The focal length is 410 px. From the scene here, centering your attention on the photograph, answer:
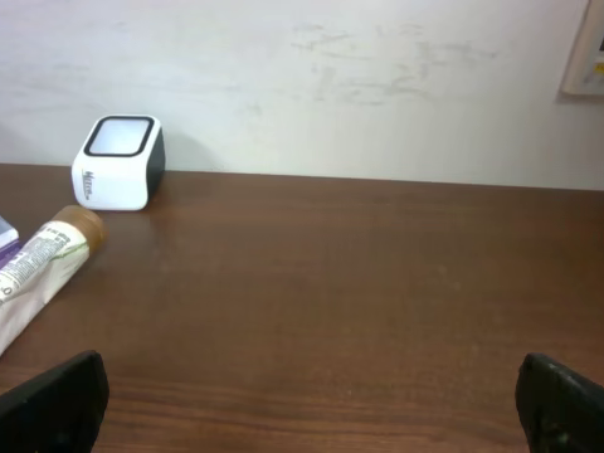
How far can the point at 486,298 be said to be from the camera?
0.386 meters

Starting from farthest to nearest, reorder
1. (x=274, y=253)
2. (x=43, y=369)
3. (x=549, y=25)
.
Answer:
1. (x=549, y=25)
2. (x=274, y=253)
3. (x=43, y=369)

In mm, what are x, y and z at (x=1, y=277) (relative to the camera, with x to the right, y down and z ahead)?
(-237, 40, 323)

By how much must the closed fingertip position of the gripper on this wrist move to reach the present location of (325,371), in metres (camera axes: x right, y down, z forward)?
(0.017, 0.074, 0.210)

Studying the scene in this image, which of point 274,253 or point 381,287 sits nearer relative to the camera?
point 381,287

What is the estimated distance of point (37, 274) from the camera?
0.337 m

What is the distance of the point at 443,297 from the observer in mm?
385

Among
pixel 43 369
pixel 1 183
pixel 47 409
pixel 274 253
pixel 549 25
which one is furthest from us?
pixel 1 183

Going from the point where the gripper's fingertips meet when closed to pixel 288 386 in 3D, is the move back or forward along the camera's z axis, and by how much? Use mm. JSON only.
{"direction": "forward", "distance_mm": 197}

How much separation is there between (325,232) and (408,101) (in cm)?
23.6

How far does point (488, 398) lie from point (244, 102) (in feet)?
1.549

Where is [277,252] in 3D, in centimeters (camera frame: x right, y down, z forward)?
(-2.6, 2.8, 44.5)

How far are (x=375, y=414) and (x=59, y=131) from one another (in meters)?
0.601

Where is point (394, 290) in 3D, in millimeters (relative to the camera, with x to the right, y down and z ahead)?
(89, 61, 393)

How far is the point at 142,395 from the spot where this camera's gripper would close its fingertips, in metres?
0.234

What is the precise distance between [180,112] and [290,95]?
162 millimetres

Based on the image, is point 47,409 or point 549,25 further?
point 549,25

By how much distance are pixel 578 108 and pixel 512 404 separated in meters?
0.472

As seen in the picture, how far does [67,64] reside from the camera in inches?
22.31

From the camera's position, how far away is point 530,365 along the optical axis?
8.9 cm

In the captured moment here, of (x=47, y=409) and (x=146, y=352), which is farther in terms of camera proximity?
(x=146, y=352)

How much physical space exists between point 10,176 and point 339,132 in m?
0.487

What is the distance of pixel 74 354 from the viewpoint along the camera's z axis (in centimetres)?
31.3

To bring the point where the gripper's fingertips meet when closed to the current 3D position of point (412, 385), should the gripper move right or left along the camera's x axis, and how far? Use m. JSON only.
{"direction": "right", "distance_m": 0.079}

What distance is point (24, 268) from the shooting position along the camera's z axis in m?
0.336

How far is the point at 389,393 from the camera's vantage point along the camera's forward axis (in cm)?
29.0

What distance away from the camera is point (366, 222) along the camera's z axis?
512 mm
